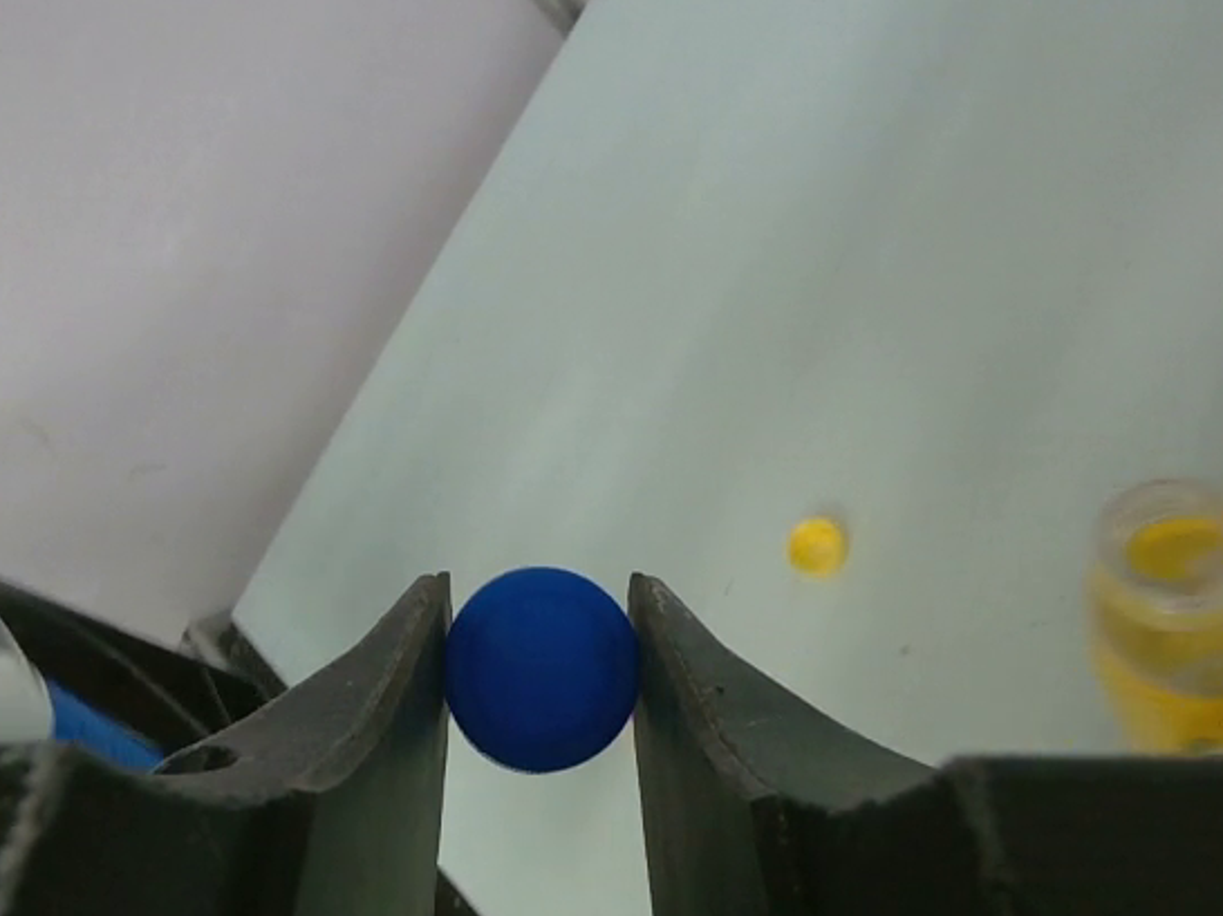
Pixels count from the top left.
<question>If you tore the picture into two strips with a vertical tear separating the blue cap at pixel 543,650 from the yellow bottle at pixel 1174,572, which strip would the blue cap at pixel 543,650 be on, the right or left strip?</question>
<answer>left</answer>
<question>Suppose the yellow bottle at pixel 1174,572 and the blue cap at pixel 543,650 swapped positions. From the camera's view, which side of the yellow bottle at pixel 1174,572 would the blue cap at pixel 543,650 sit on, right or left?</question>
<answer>right</answer>
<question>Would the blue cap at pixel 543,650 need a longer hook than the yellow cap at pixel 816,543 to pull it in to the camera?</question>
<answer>no</answer>
